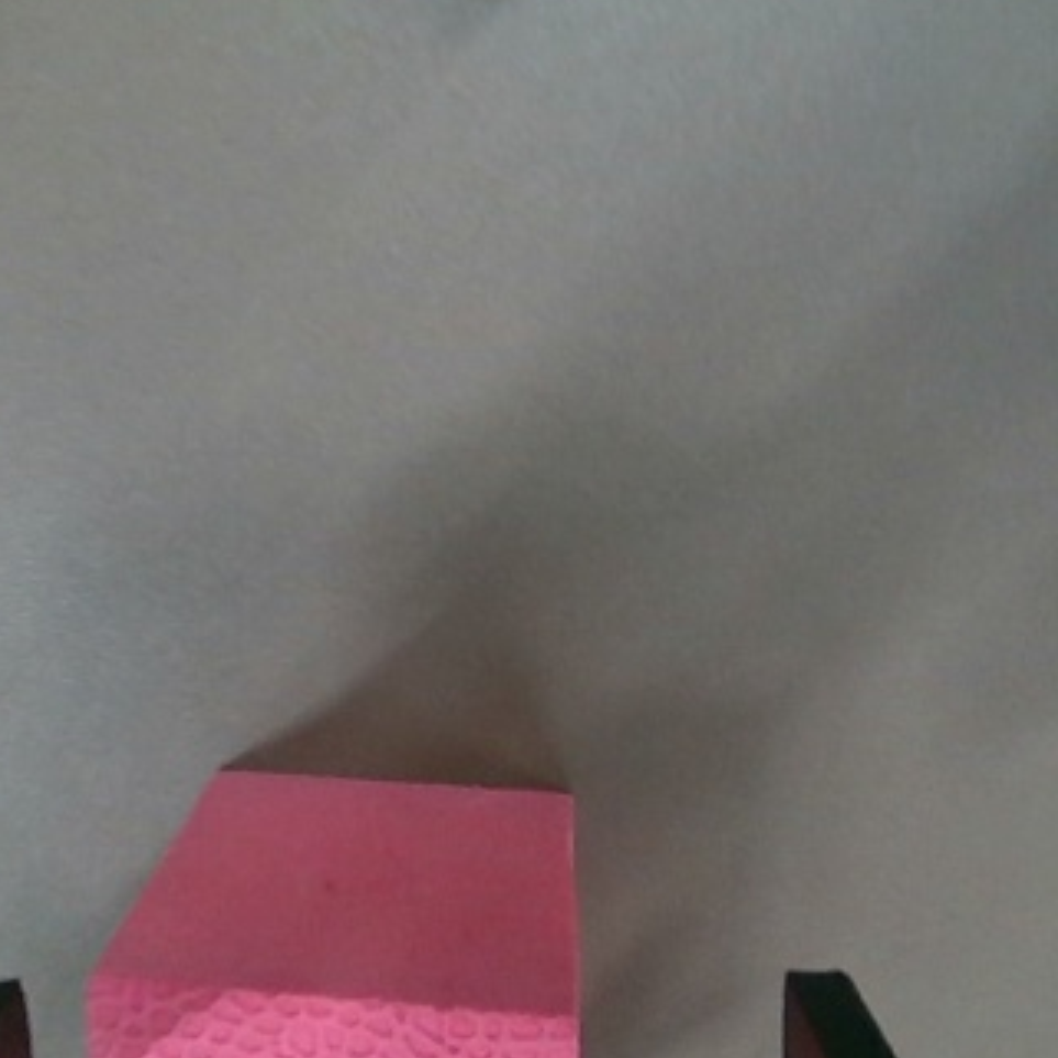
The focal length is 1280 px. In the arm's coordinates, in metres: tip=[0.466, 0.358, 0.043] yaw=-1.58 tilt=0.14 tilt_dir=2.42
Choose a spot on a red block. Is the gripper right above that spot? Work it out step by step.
Red block: at (341, 1046)
Going straight down, the gripper lands at: (408, 1000)
Offset right in the image ≈ -0.004 m
Offset up in the image ≈ 0.007 m (measured parallel to the ground, though from here the point appears below the landing spot)
Image right, in the arm's axes = (cos(yaw), sin(yaw)) = (cos(-1.58), sin(-1.58)) = (-0.009, -1.000)
Image up, in the arm's axes = (-sin(yaw), cos(yaw)) = (1.000, -0.009)
Move = offset right × image right + offset up × image up = -0.004 × (-0.009, -1.000) + 0.007 × (1.000, -0.009) = (0.007, 0.004) m
Target = tip + move = (0.466, 0.358) + (0.007, 0.004) = (0.473, 0.362) m
Length of the move = √(0.007² + 0.004²) = 0.008 m
Lined up (within 0.02 m)? 0.008 < 0.02, so yes
